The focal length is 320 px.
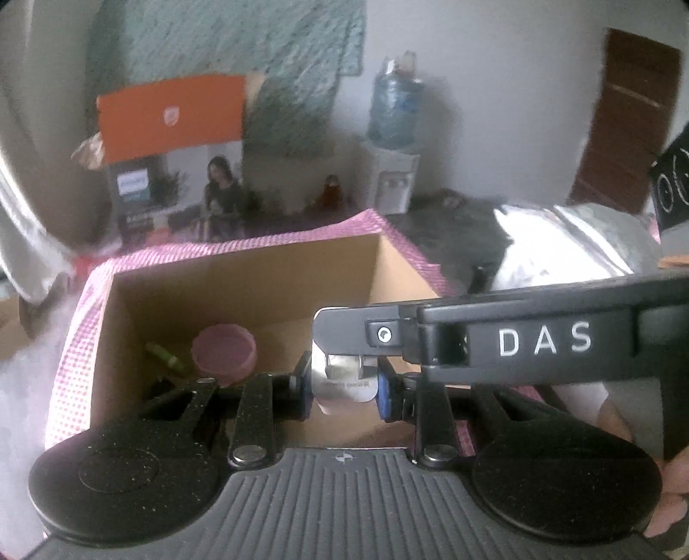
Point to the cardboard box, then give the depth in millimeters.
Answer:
[258, 275], 330 millimeters

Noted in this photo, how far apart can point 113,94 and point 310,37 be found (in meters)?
1.008

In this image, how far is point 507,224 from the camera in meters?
0.657

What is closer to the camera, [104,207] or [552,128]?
[104,207]

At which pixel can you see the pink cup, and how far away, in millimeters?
(223, 351), 314 millimeters

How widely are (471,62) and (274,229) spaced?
1497 mm

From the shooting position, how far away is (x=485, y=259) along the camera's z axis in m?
1.490

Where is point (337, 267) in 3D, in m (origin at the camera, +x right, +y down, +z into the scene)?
(-0.010, -0.019, 0.366)

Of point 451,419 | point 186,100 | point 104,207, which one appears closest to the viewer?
point 451,419

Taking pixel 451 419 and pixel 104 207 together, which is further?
pixel 104 207

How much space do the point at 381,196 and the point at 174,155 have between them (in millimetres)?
1077

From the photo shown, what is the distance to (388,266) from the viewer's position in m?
0.359

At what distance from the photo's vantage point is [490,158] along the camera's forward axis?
6.304 ft

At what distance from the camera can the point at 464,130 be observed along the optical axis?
1737 millimetres

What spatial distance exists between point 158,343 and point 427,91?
5.856ft

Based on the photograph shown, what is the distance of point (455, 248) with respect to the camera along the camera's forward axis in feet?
5.003

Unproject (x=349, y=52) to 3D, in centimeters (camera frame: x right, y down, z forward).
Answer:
(1.5, -112.5, 128.1)

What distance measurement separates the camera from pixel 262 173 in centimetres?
151.9

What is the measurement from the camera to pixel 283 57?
1.205 meters
